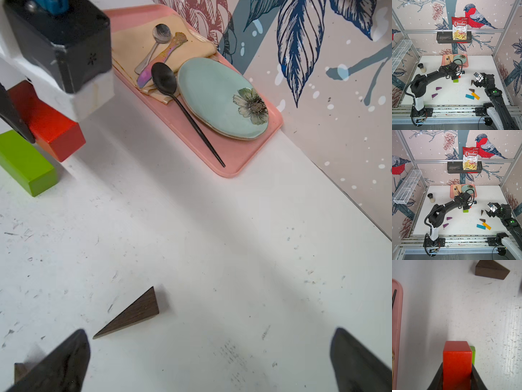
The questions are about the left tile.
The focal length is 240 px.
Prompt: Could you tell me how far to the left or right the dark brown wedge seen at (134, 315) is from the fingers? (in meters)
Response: 0.074 meters left

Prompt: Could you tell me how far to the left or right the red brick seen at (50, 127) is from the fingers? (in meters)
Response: 0.133 meters left

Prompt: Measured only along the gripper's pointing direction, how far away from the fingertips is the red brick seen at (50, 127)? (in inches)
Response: 5.5 inches

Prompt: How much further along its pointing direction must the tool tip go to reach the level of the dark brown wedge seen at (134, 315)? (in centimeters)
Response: 9.9 centimeters

